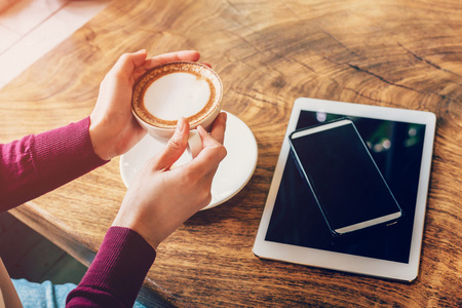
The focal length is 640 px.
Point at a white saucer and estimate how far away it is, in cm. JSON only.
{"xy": [226, 169], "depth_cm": 72.1}
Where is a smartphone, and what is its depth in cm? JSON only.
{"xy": [343, 177], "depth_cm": 67.5}
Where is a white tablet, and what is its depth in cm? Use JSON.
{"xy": [310, 192], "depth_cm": 68.1}
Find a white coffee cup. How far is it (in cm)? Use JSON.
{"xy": [178, 100], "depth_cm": 70.4}
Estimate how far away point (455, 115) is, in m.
0.73
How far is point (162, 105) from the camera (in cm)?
69.9
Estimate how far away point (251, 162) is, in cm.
70.9
